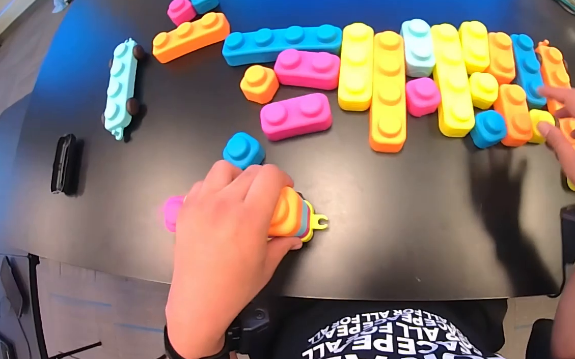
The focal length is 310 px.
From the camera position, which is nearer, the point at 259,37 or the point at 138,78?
the point at 259,37

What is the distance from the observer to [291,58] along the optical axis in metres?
0.413

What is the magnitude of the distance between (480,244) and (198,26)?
1.799 feet

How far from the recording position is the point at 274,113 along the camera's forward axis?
1.308 ft

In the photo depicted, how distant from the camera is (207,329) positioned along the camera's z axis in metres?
0.234

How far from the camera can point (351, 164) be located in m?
0.404

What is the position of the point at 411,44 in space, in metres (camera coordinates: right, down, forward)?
(0.161, -0.198, 0.392)

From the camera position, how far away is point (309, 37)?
418mm

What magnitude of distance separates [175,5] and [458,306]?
74.0 cm

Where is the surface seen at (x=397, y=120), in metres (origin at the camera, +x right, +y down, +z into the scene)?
(0.130, -0.074, 0.361)

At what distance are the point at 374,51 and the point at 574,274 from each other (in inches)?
15.46

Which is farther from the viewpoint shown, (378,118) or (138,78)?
(138,78)

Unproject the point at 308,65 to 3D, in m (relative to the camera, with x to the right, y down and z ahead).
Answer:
(0.022, -0.154, 0.405)

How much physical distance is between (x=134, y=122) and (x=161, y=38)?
0.148m

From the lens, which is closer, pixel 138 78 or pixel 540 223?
pixel 540 223

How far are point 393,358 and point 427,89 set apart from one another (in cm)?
32.4

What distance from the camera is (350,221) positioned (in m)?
0.384

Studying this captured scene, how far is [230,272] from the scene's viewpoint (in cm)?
23.3

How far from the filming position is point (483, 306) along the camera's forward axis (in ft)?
1.428

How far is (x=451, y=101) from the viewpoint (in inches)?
14.12

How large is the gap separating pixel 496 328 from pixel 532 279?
173 millimetres
